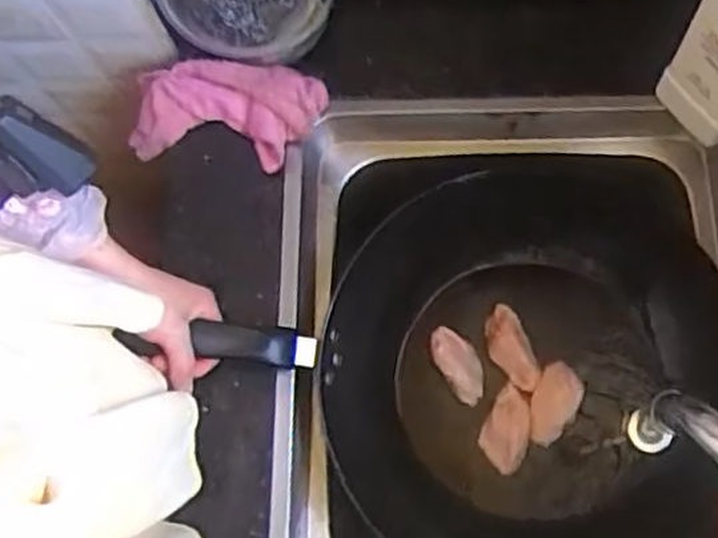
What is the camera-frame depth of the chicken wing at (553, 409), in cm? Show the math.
Edge pixels: (569, 367), (536, 446)
True size parallel to the image plane ≈ 7.9 cm
Apparent size = sqrt((569 - 536)^2 + (446 - 367)^2) = 86 px
Focal length ≈ 790 px
Depth = focal length * true size / apparent size = 790 * 7.9 / 86 = 72.6 cm
